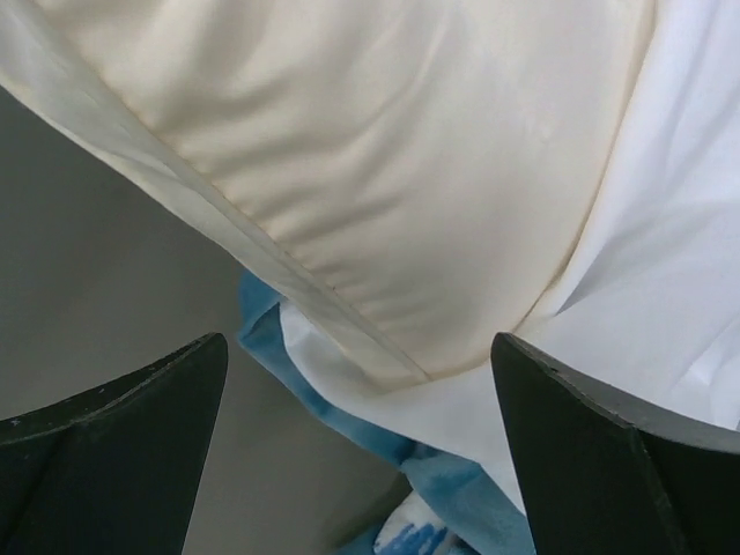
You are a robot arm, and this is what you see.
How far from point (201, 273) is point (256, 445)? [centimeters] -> Looks like 9.7 cm.
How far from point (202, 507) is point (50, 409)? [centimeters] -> Looks like 17.9 cm.
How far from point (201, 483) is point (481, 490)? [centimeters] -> Looks like 14.3 cm.
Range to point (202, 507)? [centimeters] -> Estimated at 23.5 cm.
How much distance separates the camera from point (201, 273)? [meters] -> About 0.246 m.
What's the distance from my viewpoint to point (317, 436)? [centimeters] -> Somewhere near 24.6 cm.
